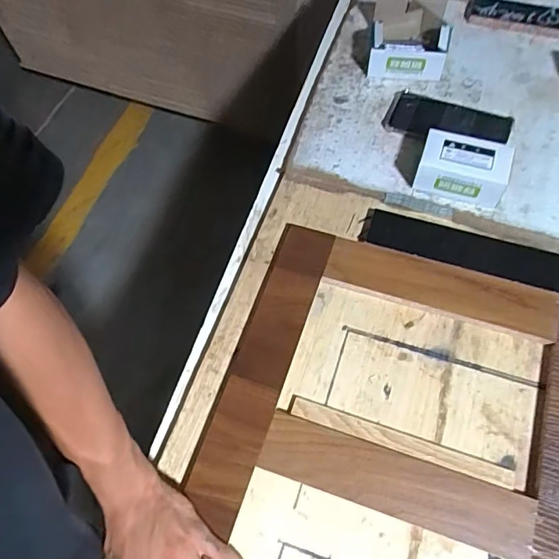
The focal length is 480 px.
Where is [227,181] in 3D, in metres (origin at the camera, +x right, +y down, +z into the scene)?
(-0.192, -0.364, 1.798)

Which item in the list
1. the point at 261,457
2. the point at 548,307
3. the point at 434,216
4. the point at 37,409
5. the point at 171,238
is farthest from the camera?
the point at 171,238

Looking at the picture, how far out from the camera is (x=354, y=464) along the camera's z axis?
0.484 metres

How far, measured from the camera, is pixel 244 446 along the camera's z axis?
502mm

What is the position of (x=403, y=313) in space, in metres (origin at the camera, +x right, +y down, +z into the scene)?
(0.147, 0.040, 0.571)

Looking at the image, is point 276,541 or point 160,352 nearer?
point 276,541

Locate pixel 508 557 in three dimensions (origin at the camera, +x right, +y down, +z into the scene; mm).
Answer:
(214, 260, 446)

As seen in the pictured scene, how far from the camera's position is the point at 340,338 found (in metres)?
0.564

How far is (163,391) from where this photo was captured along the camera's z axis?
6.409 feet

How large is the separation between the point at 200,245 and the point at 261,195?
3.994ft

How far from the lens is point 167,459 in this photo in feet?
1.683

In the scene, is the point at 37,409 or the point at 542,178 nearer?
the point at 37,409

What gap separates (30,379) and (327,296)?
0.340 meters

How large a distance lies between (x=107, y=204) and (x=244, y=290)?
1.472 meters

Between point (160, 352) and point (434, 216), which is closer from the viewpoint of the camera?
point (434, 216)

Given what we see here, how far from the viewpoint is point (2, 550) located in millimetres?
288

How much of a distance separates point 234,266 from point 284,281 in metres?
0.080

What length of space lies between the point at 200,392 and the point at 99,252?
4.898 ft

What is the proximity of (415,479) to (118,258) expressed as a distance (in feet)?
5.332

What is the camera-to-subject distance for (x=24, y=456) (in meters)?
0.295

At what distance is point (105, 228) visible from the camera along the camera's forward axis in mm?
1880

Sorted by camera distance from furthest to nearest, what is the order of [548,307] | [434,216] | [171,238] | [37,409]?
1. [171,238]
2. [434,216]
3. [548,307]
4. [37,409]

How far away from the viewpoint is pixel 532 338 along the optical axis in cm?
54.4
